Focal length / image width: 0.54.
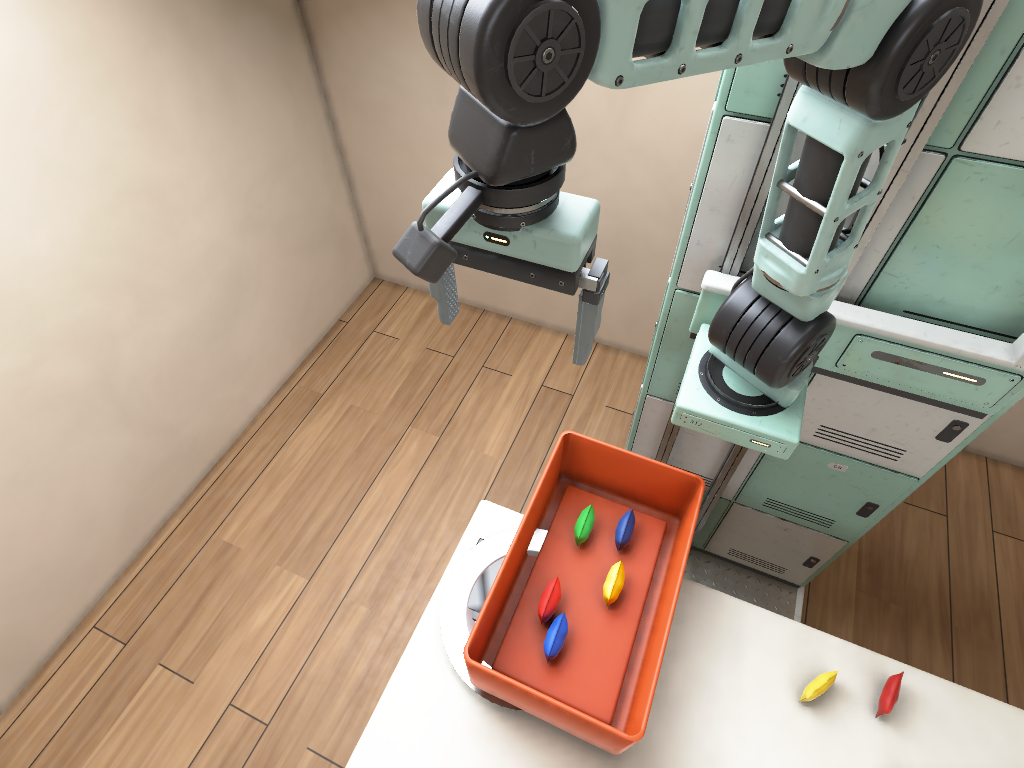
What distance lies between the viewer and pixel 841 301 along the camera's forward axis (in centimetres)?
85.6

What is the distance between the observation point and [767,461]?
47.37 inches

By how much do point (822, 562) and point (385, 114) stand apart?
1.90m

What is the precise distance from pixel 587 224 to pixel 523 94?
9.9 centimetres

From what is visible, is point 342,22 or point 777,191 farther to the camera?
point 342,22

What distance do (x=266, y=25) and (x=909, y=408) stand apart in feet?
6.33

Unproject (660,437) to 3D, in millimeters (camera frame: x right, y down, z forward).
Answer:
(340, 122, 1293)

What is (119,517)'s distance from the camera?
5.677 ft

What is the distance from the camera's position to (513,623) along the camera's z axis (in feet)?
3.08

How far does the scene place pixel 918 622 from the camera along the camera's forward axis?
1.66 metres

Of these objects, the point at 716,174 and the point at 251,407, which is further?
the point at 251,407

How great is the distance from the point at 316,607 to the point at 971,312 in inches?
68.35

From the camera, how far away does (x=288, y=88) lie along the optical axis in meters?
1.83

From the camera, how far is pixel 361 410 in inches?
85.66

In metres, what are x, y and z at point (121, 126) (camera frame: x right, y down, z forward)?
(-0.958, -0.632, 1.387)

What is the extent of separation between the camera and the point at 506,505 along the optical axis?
1918mm

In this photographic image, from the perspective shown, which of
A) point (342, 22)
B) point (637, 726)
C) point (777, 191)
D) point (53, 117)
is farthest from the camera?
point (342, 22)

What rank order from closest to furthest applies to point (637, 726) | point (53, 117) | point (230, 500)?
point (637, 726) → point (53, 117) → point (230, 500)

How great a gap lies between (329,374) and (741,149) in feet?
6.17

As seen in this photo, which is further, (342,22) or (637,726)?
(342,22)

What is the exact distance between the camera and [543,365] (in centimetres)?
229.4

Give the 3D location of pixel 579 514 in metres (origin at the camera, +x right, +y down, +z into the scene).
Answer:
(0.127, 0.245, 1.061)

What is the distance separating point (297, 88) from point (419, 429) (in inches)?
48.34
